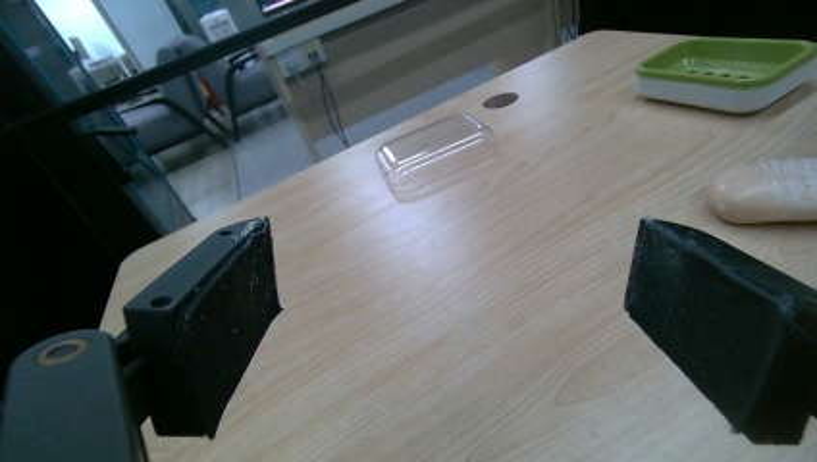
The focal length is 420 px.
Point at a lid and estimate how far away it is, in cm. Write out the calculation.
Pixel: (436, 153)
Endpoints: (382, 174), (488, 127)
Size in the image = √((488 − 382)² + (174 − 127)²) = 116 px
Actual size ≈ 13.4 cm
Depth = focal length × actual size ÷ size in the image = 420 × 13.4 ÷ 116 = 48.5 cm
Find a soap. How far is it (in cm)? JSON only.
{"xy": [765, 191], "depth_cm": 27.9}
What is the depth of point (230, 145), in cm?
269.0
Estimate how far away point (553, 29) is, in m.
1.472
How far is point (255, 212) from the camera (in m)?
0.564
